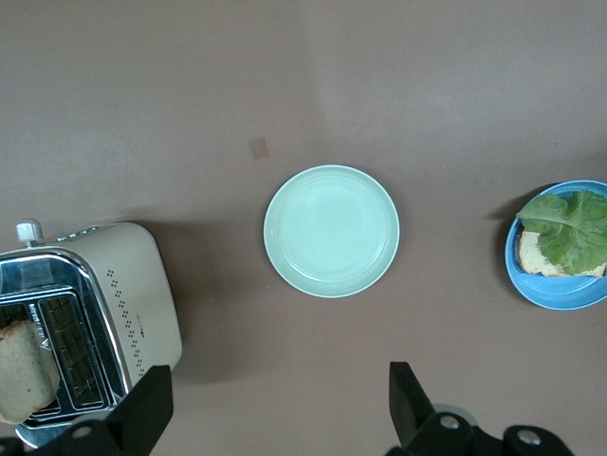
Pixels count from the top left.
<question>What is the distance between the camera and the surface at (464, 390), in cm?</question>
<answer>61.7 cm, roughly.</answer>
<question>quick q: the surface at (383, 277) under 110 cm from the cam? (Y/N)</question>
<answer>Y</answer>
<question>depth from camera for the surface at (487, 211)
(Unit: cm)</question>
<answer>Estimated at 55.5 cm.</answer>
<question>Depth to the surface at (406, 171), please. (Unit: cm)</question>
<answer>54.5 cm from the camera.</answer>
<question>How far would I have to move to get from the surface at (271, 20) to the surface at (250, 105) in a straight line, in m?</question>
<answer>Roughly 0.118 m.</answer>
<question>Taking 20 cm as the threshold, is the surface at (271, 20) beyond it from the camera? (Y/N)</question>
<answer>Y</answer>
